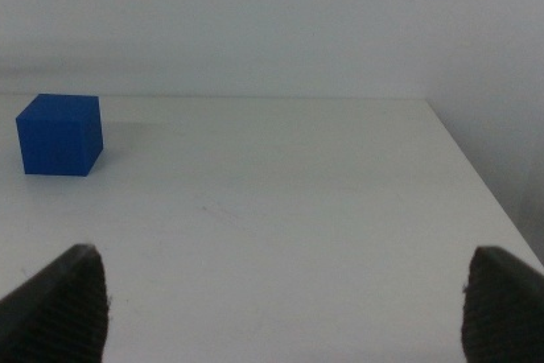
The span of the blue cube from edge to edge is 70 millimetres.
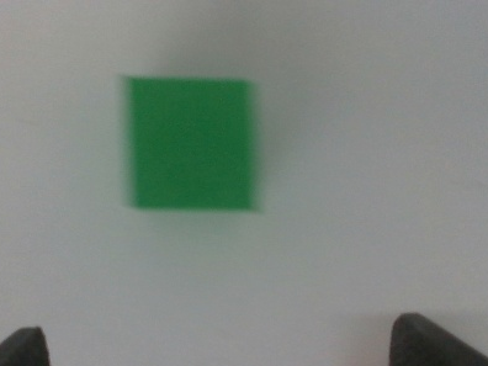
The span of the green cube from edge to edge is 49 millimetres.
